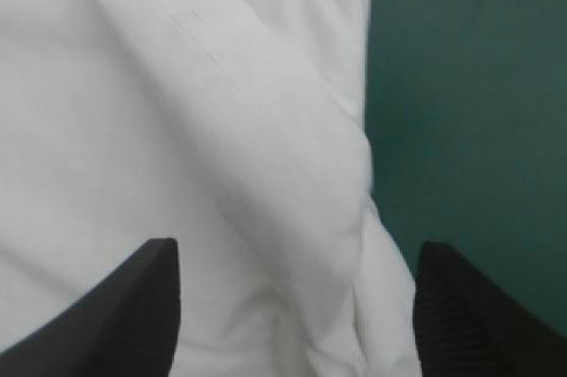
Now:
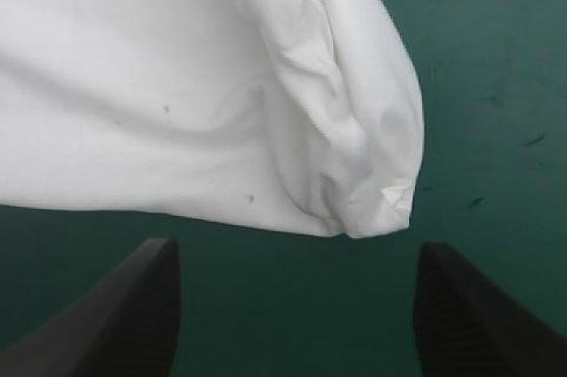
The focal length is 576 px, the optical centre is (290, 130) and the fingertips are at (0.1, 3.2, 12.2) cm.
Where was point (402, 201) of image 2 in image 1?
out of view
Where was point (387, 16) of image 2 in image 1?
[402, 262]
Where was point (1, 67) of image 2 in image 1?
[13, 261]
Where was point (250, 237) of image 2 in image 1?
out of view
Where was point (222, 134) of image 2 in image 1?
[232, 347]
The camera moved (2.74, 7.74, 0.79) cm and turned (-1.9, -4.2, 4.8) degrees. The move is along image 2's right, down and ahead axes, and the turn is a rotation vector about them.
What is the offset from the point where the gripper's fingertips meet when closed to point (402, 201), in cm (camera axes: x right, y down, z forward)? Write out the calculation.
Match in image 1: out of view, so can't triangulate
Depth by eye ≈ 21.3 cm
Right of the camera = (x - centre x) * depth / focal length = (402 - 290) * 21.3 / 576 = 4.1 cm
Down from the camera = (y - centre y) * depth / focal length = (201 - 130) * 21.3 / 576 = 2.6 cm
Offset = (right, down, depth) - fingertips = (4.1, 2.6, 21.3) - (0.1, 3.2, 12.2) = (4.0, -0.6, 9.1) cm
Between the fingers? no
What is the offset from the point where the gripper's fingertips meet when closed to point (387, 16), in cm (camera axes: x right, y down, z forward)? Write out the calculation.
Match in image 1: (402, 262)
Lens distortion: small
Without the rotation = (402, 262) rotated by (1.9, 4.2, -4.8) degrees = (456, 233)
Parallax in y = 233 - 16 = 217 px
Pixels from centre = 233 - 130 = 103 px
Depth = (focal length * move down - pixels from centre * move ahead) / parallax = (576 * 7.74 - 103 * 0.79) / 217 = (4458.24 - 81.37) / 217 = 4376.87 / 217 = 20.2 cm
Right of the camera = (x - centre x) * depth / focal length = (387 - 290) * 20.2 / 576 = 3.4 cm
Down from the camera = (y - centre y) * depth / focal length = (16 - 130) * 20.2 / 576 = -4.0 cm
Offset = (right, down, depth) - fingertips = (3.4, -4.0, 20.2) - (0.1, 3.2, 12.2) = (3.3, -7.2, 8.0) cm
Between the fingers? no
